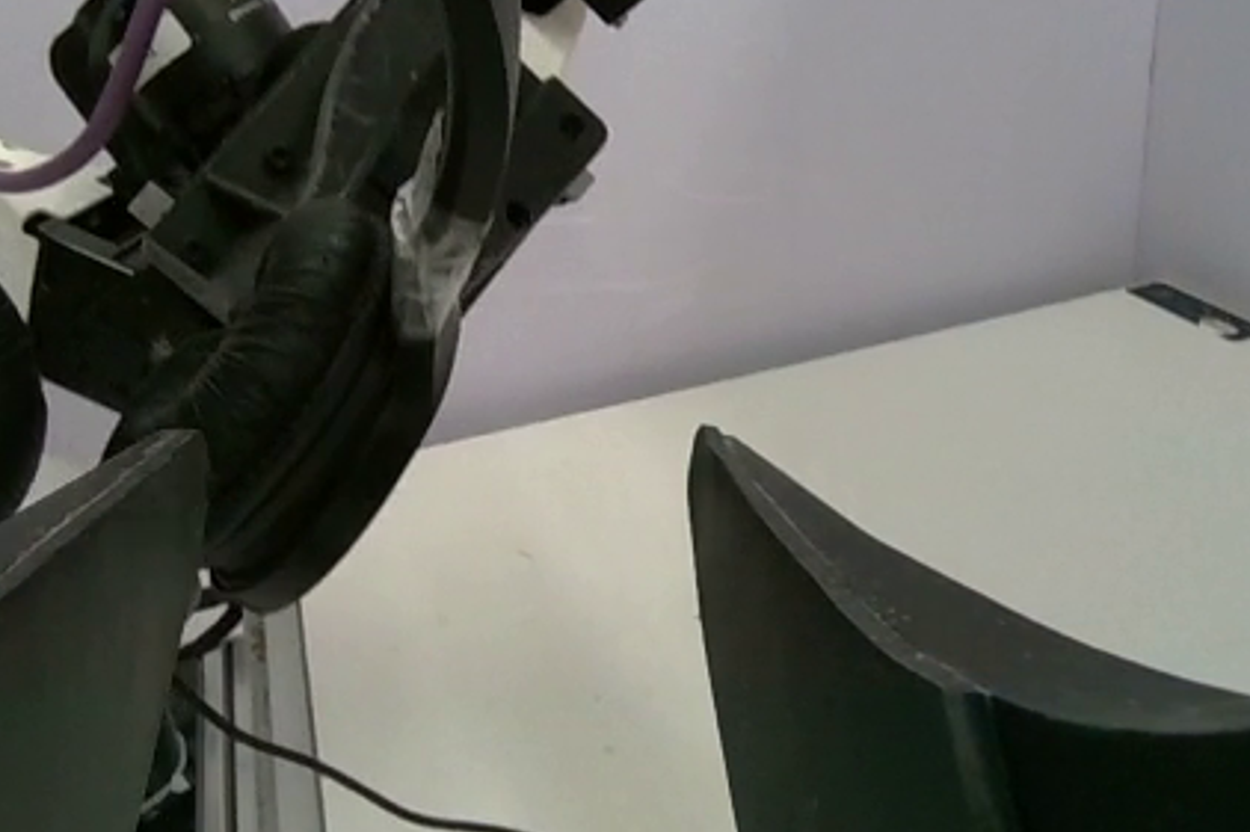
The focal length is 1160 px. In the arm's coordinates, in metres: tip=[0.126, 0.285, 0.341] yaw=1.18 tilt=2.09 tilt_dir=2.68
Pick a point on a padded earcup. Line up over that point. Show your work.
Padded earcup: at (244, 383)
Where the gripper would land: (443, 463)
Error right in the picture ≈ -0.034 m
Error up in the picture ≈ 0.037 m
Picture right, in the arm's axes = (cos(yaw), sin(yaw)) = (cos(1.18), sin(1.18)) = (0.381, 0.925)
Picture up, in the arm's axes = (-sin(yaw), cos(yaw)) = (-0.925, 0.381)
Move = error right × picture right + error up × picture up = -0.034 × (0.381, 0.925) + 0.037 × (-0.925, 0.381) = (-0.047, -0.017) m
Goal = tip + move = (0.126, 0.285) + (-0.047, -0.017) = (0.079, 0.268) m
Length of the move = √((-0.047)² + (-0.017)²) = 0.050 m
Lined up to begin with (within 0.02 m)? 0.050 ≥ 0.02, so no
